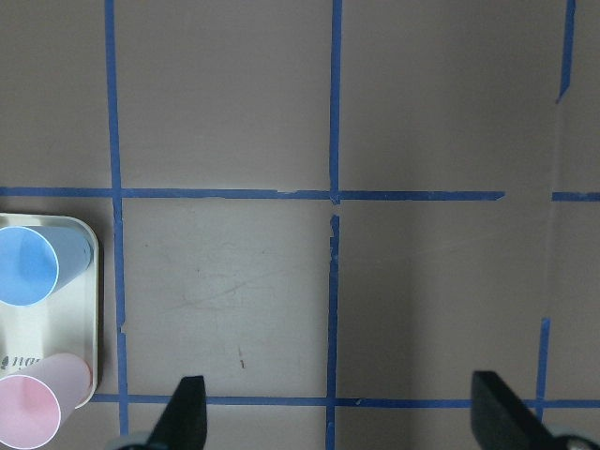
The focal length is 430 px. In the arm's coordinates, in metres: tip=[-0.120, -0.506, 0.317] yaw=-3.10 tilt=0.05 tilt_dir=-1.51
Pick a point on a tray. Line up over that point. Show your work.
Tray: at (59, 323)
Spot straight below the gripper: (316, 258)
Offset right in the picture: about -0.296 m
Offset up in the picture: about -0.070 m
Picture right, in the arm's axes = (cos(yaw), sin(yaw)) = (cos(-3.10), sin(-3.10)) = (-0.999, -0.042)
Picture up, in the arm's axes = (-sin(yaw), cos(yaw)) = (0.042, -0.999)
Move = offset right * picture right + offset up * picture up = -0.296 * (-0.999, -0.042) + (-0.070) * (0.042, -0.999) = (0.293, 0.082) m
New position = tip + move = (-0.120, -0.506) + (0.293, 0.082) = (0.173, -0.424) m
Distance to move = sqrt(0.293^2 + 0.082^2) = 0.304 m
Lined up to begin with (within 0.02 m)? 0.304 >= 0.02, so no
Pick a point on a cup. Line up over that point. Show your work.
Cup: at (42, 258)
Spot straight below the gripper: (316, 258)
Offset right in the picture: about -0.293 m
Offset up in the picture: about 0.009 m
Picture right, in the arm's axes = (cos(yaw), sin(yaw)) = (cos(-3.10), sin(-3.10)) = (-0.999, -0.042)
Picture up, in the arm's axes = (-sin(yaw), cos(yaw)) = (0.042, -0.999)
Move = offset right * picture right + offset up * picture up = -0.293 * (-0.999, -0.042) + 0.009 * (0.042, -0.999) = (0.293, 0.003) m
New position = tip + move = (-0.120, -0.506) + (0.293, 0.003) = (0.173, -0.503) m
Distance to move = sqrt(0.293^2 + 0.003^2) = 0.293 m
Lined up to begin with (within 0.02 m)? 0.293 >= 0.02, so no
